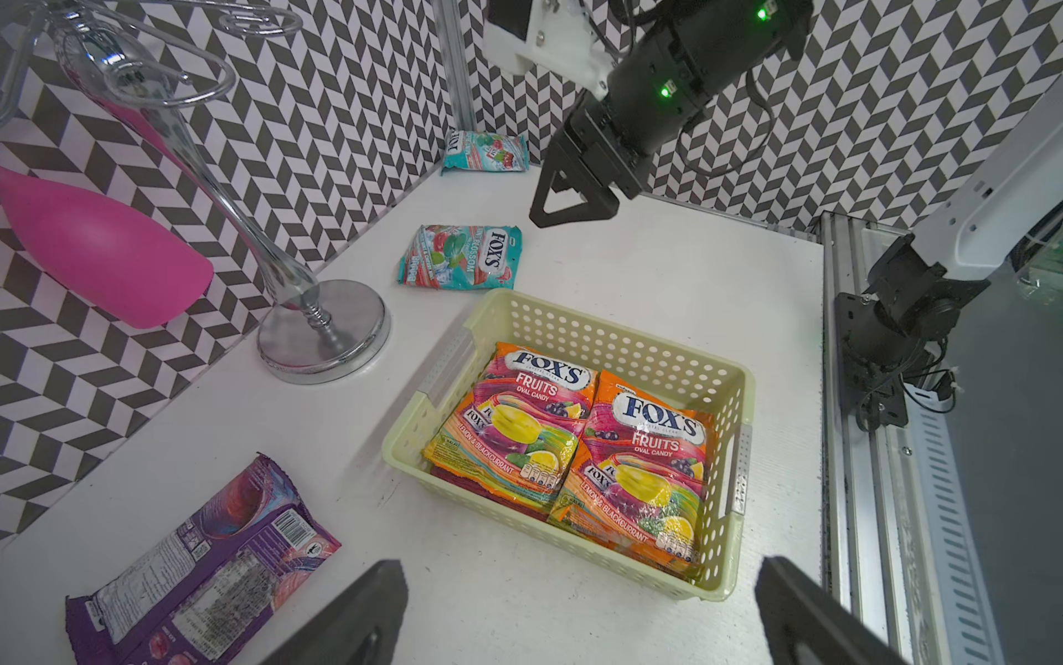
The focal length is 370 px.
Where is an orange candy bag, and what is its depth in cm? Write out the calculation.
Pixel: (629, 502)
Opposite edges: (577, 449), (701, 495)
Apparent size = √((701 − 577)² + (495 − 449)²) = 132 px
Actual size ≈ 11.3 cm
Distance from the camera = focal length × actual size ÷ apparent size = 370 × 11.3 ÷ 132 = 31.7 cm
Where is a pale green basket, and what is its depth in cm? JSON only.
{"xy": [688, 377], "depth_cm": 40.0}
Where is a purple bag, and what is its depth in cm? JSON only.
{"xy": [186, 605], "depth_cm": 29.4}
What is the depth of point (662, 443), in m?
0.35
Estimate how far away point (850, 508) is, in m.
0.38
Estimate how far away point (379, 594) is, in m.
0.08
